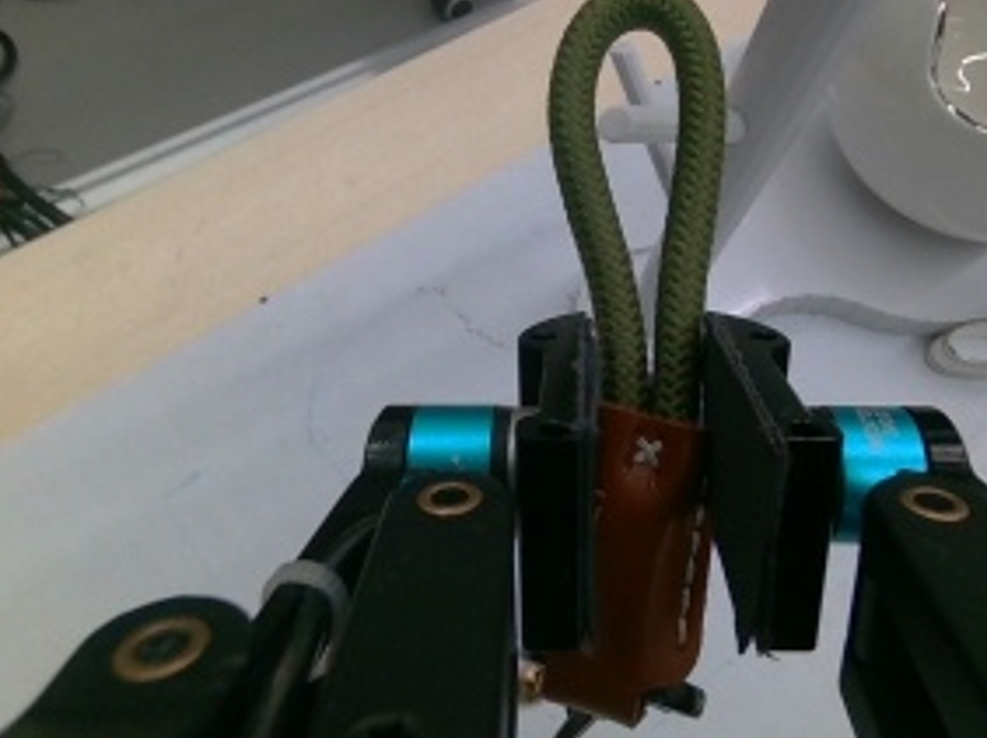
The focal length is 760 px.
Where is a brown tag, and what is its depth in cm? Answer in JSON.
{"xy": [652, 540], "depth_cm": 9.3}
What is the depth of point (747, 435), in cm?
8.4
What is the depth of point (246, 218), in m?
0.320
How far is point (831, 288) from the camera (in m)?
0.302
